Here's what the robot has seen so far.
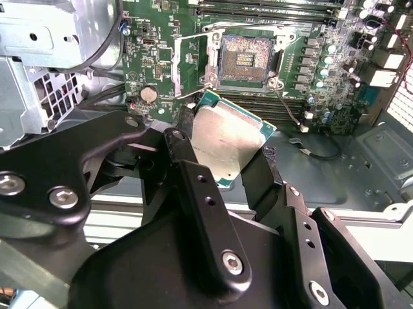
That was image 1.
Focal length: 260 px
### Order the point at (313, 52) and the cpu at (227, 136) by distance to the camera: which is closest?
cpu at (227, 136)

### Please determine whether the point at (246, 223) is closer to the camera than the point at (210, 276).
No

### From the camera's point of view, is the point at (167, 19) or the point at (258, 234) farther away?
point at (167, 19)

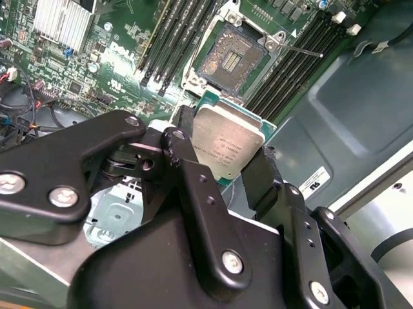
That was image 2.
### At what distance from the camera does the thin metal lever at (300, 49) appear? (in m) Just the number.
0.255

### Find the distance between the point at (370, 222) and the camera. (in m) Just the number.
0.341

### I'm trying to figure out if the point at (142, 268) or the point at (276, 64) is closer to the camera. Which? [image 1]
point at (142, 268)

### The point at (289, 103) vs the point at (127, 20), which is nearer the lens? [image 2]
point at (127, 20)

